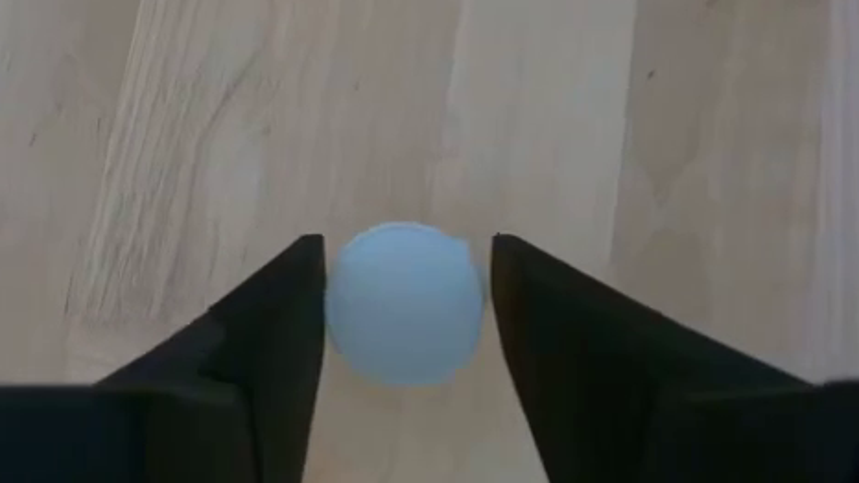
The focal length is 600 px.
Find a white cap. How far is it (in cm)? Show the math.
Location: (404, 305)
Edge pixels: (404, 222), (404, 384)
Span in pixels = 384 - 222 = 162 px
True span ≈ 2.5 cm
Distance = focal length × true span / span in pixels = 600 × 2.5 / 162 = 9.3 cm
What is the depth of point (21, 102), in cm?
17.5
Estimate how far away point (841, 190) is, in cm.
14.5
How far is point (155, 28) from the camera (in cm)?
17.3
